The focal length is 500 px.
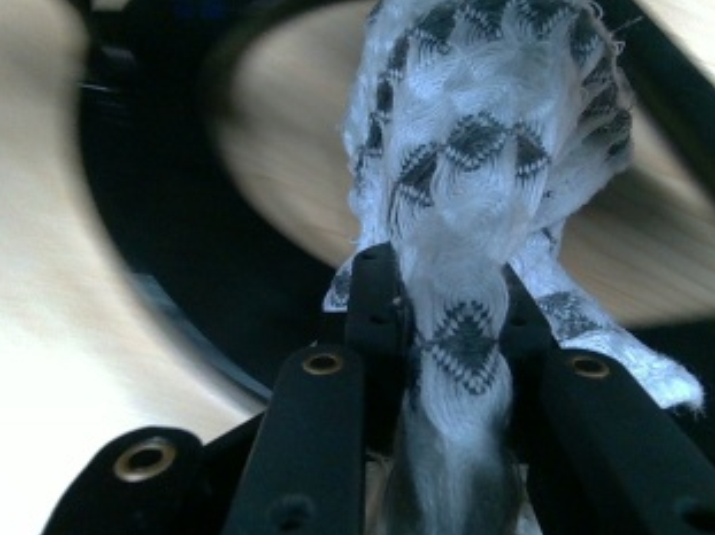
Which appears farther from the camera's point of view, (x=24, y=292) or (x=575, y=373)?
(x=24, y=292)

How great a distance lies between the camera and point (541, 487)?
2.71 inches

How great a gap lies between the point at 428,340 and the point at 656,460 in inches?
1.26

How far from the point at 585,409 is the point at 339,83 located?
158 mm

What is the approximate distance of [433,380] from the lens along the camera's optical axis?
71 millimetres

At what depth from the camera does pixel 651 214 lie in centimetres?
17.8

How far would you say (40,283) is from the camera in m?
0.132

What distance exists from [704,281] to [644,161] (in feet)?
0.178

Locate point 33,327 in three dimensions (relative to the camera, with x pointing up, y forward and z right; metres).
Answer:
(-0.015, 0.125, -0.078)

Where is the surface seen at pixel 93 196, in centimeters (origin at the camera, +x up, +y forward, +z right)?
(2.1, 15.0, -7.7)

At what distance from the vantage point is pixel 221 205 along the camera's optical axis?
149 mm

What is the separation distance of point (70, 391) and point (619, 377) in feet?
0.373

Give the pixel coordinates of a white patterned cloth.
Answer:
(486, 122)

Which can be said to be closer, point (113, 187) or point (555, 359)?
point (555, 359)

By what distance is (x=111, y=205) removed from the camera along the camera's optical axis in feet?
0.475

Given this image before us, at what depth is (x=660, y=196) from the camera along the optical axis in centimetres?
18.3

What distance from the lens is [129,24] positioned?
19.8 centimetres

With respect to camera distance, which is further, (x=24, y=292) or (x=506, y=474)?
(x=24, y=292)
